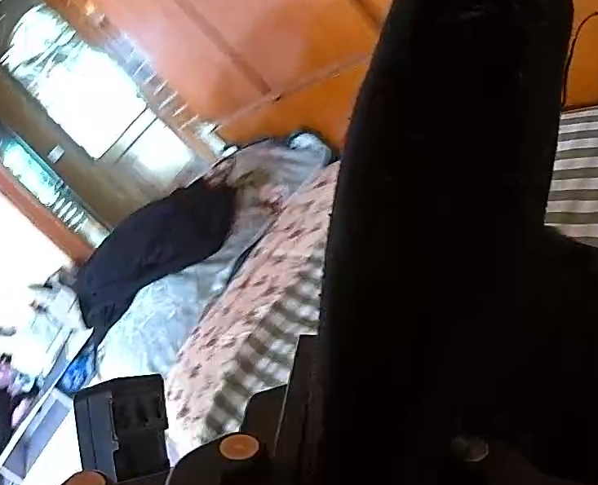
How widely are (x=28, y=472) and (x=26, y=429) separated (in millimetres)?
217

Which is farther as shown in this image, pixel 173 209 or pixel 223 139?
pixel 223 139

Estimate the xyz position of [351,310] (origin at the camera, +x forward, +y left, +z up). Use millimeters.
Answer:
(80, -8, -11)

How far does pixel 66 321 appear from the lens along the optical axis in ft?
7.172

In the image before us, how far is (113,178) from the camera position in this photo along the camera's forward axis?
337.9 cm

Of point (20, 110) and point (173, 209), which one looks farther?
point (20, 110)

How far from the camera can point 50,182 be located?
318.6cm

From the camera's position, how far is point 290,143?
1.036 meters

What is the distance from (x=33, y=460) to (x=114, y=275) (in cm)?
159.8

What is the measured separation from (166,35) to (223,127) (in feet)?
0.977

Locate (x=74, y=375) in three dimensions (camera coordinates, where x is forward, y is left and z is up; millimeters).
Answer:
(2036, 1007, -597)

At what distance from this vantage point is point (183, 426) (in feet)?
2.110

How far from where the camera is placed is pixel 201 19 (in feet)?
2.939

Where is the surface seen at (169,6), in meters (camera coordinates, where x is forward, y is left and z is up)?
(0.926, 0.275, 0.477)

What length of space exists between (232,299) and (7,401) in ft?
6.012

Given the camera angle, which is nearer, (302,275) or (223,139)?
(302,275)

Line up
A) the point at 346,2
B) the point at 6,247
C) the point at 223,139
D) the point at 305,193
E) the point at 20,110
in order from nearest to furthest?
the point at 346,2, the point at 305,193, the point at 223,139, the point at 6,247, the point at 20,110

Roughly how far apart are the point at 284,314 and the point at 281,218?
0.935 ft

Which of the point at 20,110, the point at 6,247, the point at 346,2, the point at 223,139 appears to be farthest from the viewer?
the point at 20,110

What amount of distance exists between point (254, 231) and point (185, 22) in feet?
1.476

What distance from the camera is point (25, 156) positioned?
122.37 inches

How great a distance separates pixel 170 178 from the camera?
337.2 centimetres

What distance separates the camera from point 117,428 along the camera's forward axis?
9.76 inches
